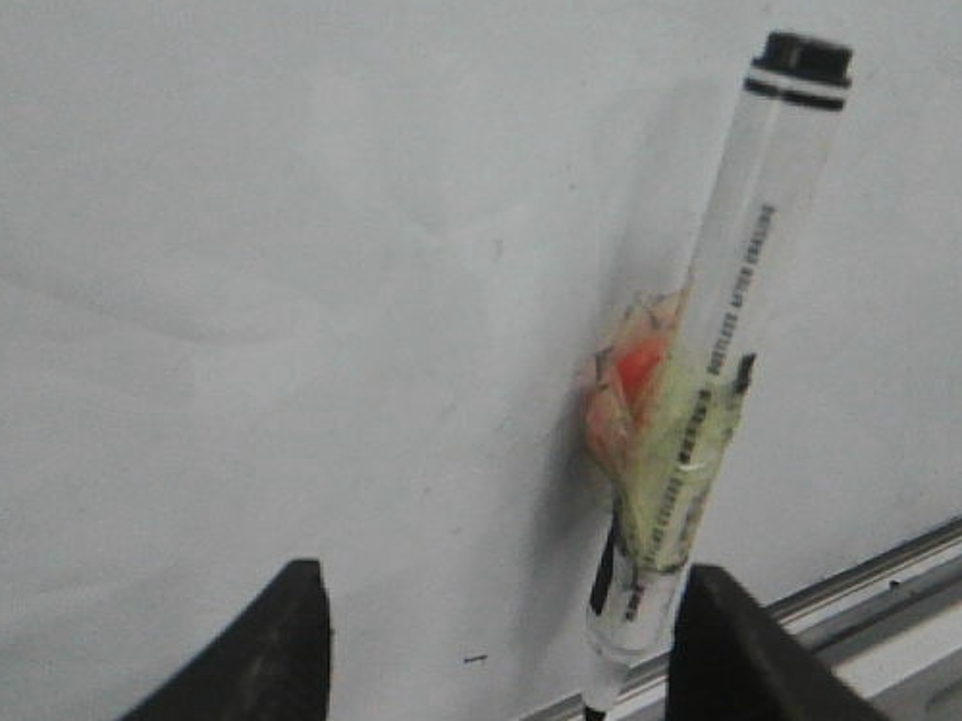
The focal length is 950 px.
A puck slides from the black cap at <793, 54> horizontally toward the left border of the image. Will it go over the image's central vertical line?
yes
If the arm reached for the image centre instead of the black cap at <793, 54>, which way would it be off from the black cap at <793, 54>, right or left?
left
